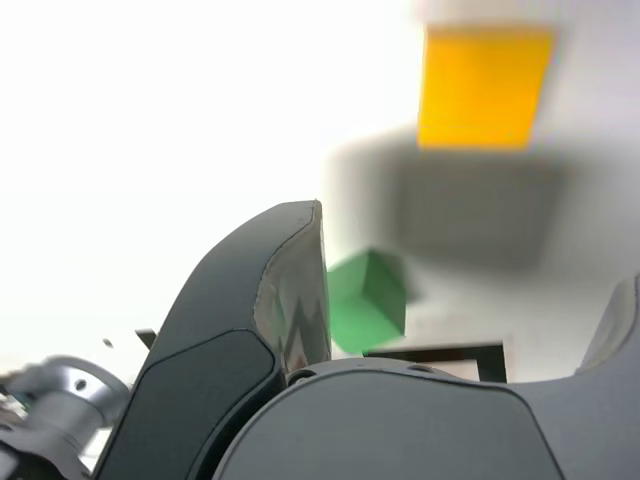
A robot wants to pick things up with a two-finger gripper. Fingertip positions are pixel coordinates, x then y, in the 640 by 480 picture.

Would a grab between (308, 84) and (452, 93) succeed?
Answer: No

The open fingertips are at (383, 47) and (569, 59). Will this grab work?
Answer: Yes

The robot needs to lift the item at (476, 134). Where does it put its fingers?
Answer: [[392, 73], [551, 77]]

